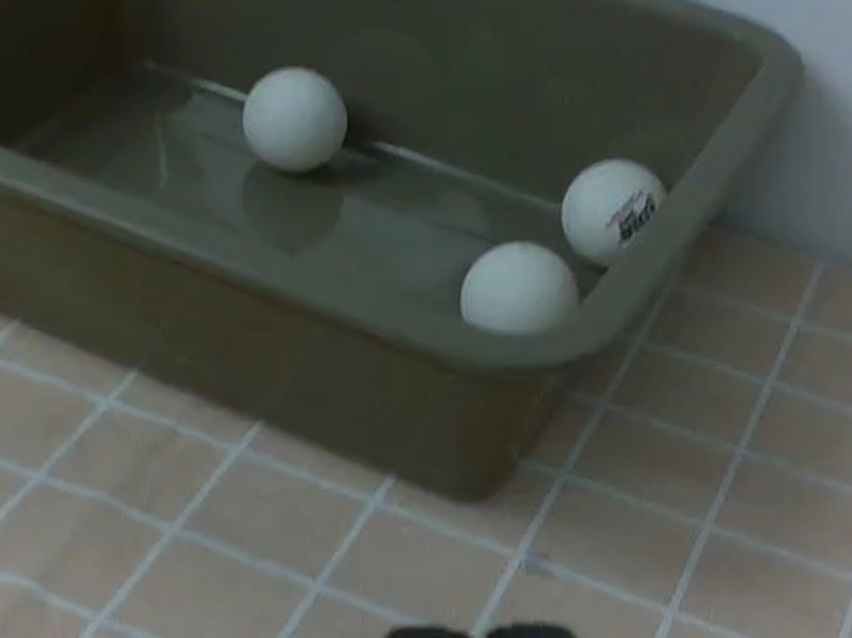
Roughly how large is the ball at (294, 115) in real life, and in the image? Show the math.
Physical size ≈ 4.0 cm
Edge pixels: (294, 67), (294, 172)
Apparent size = 172 - 67 = 105 px
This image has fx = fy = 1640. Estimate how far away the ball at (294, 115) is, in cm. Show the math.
Depth = focal length * physical size / apparent size = 1640 * 4.0 / 105 = 62.5 cm
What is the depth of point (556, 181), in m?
0.64
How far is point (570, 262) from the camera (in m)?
0.62
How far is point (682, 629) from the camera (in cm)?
47.8
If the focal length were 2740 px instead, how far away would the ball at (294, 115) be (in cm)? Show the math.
Depth = focal length * physical size / apparent size = 2740 * 4.0 / 105 = 104.4 cm
